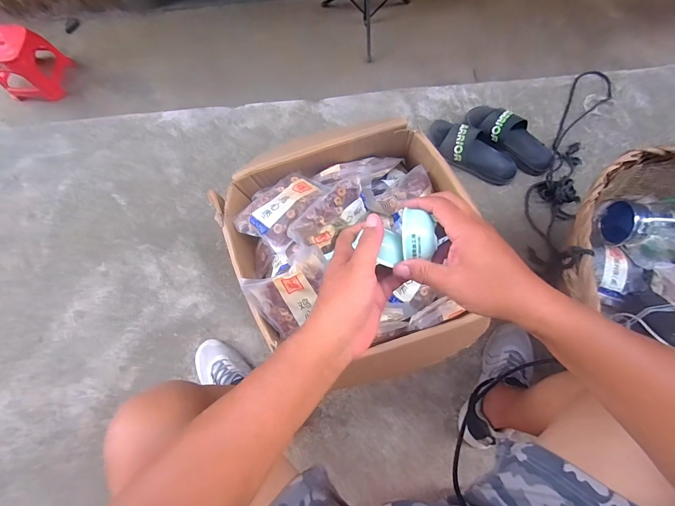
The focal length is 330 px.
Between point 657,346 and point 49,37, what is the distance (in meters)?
2.613

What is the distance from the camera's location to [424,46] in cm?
160.9

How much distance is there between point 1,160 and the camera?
103.2 centimetres

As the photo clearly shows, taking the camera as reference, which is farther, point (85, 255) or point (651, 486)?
point (85, 255)

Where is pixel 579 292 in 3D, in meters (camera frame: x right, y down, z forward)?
(0.440, 0.072, 0.609)

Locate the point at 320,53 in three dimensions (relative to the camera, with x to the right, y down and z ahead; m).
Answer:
(-0.082, -0.943, 1.581)

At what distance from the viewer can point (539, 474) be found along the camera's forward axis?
1.323ft

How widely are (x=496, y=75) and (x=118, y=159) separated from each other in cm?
165.4

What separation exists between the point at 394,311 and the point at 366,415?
1.122 feet

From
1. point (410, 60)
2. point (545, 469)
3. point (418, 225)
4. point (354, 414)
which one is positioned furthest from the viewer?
point (410, 60)

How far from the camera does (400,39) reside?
159.3 centimetres

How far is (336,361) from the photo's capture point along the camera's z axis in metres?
0.311

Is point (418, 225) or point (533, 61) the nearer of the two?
point (418, 225)

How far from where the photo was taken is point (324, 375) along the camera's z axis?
0.309 metres

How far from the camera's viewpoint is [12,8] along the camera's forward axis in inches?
65.27

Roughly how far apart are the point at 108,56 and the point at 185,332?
5.725 feet

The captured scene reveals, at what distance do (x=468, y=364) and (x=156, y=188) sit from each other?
98.7 centimetres

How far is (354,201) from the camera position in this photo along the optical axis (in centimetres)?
57.6

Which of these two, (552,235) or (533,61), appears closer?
(552,235)

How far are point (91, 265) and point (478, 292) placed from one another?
3.327 feet

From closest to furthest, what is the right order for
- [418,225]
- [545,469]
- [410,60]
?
[418,225] < [545,469] < [410,60]

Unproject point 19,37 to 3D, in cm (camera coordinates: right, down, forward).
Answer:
(-149.5, -101.5, 157.2)

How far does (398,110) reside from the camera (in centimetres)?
101.0
